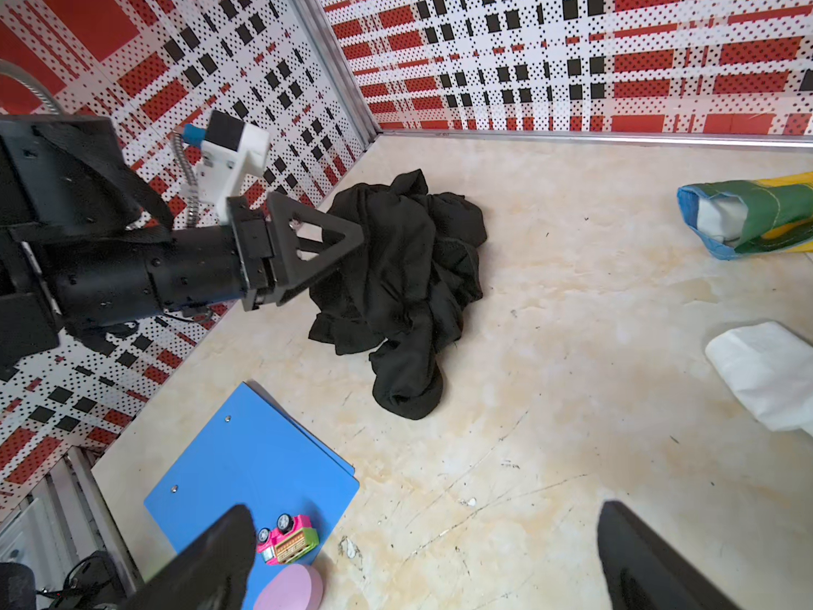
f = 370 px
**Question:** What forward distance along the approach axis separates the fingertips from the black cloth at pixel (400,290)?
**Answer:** 30.1 cm.

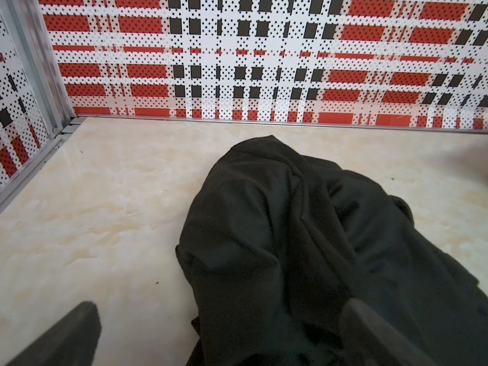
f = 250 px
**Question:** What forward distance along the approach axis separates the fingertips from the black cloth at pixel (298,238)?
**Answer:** 6.4 cm.

